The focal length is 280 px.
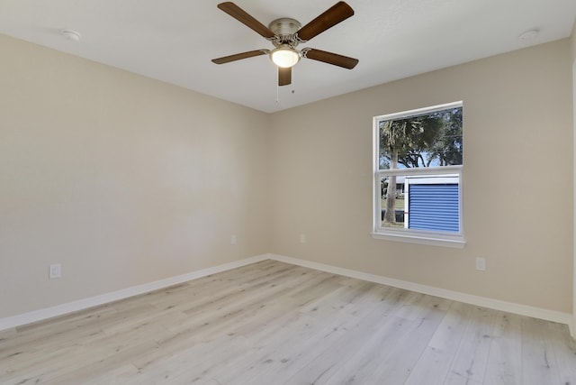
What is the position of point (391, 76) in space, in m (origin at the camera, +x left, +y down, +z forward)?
(-1.17, -1.31, 3.12)

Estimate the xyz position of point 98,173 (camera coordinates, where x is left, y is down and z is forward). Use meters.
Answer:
(1.89, -0.19, 2.77)

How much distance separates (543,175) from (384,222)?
60.8 inches

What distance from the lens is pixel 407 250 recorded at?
10.4 feet

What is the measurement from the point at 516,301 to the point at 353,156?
2.20m

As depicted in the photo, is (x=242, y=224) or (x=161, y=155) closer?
(x=161, y=155)

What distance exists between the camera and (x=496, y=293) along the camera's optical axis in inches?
103

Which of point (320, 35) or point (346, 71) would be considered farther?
point (346, 71)

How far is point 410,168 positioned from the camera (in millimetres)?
3238

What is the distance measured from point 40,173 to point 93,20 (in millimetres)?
1382

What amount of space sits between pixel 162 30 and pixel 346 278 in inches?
128

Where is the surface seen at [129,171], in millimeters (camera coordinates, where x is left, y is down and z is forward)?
(1713, -223, 2992)

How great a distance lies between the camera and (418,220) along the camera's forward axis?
320 cm

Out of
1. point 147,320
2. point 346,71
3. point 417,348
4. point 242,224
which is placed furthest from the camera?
point 242,224

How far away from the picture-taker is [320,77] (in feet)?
10.2

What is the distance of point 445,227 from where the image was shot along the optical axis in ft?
9.79

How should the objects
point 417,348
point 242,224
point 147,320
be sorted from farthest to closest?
point 242,224 → point 147,320 → point 417,348

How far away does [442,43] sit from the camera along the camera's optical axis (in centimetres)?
243

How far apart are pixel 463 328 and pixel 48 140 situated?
154 inches

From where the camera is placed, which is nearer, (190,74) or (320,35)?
(320,35)

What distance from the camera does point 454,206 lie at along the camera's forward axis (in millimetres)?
2934

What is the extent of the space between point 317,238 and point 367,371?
7.59 feet

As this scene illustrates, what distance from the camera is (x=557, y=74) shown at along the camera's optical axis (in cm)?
236
